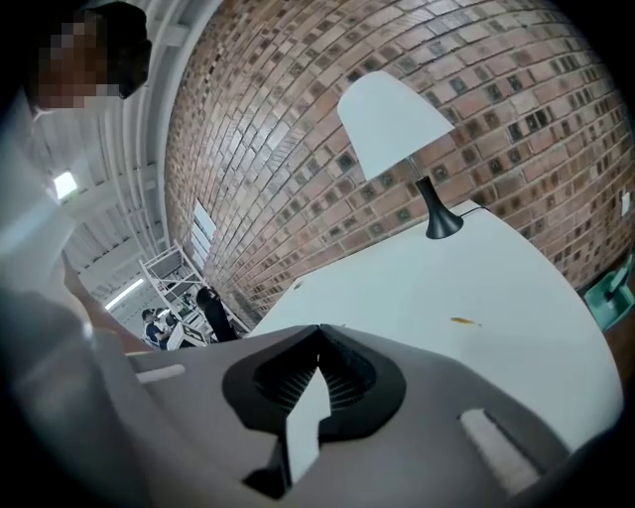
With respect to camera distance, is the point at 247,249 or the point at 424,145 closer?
the point at 424,145

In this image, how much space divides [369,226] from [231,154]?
721 mm

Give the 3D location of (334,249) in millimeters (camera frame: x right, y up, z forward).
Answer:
(63, 10, 616)

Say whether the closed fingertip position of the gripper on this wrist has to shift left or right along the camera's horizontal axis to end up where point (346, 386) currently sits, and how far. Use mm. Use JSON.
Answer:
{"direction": "right", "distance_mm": 24}

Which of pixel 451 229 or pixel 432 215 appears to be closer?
pixel 451 229

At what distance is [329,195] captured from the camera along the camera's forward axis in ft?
1.67

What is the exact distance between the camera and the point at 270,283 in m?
0.99

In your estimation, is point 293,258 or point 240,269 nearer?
point 293,258

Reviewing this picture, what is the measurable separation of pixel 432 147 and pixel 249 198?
0.76 meters

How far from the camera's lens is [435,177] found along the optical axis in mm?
333

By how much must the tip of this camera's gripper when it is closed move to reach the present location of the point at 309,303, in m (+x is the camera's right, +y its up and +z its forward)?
(-0.027, -0.112, 0.358)

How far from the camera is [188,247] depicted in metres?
1.61

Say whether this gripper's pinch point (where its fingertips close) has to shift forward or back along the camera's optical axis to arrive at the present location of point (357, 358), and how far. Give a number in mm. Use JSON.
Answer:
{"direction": "back", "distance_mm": 39}

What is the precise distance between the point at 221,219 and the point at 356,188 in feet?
2.91

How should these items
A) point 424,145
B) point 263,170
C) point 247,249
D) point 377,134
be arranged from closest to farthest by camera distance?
point 424,145 < point 377,134 < point 263,170 < point 247,249

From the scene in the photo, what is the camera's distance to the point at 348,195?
47.9 cm

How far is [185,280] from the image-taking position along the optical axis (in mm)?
1654

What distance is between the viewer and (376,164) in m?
0.24

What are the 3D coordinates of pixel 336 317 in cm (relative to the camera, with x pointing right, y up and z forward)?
(3.8, -14.5, 31.4)

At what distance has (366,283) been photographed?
1.161 ft

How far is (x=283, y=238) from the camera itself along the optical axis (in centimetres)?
71.6

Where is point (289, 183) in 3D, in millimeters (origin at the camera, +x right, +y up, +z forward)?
(-119, 270, 548)

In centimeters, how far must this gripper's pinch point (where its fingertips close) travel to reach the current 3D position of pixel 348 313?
22.0

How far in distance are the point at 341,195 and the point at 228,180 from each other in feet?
2.05

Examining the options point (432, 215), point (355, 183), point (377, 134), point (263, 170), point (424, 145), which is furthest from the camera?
point (263, 170)

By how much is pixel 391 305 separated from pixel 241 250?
0.98 meters

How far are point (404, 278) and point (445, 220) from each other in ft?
0.56
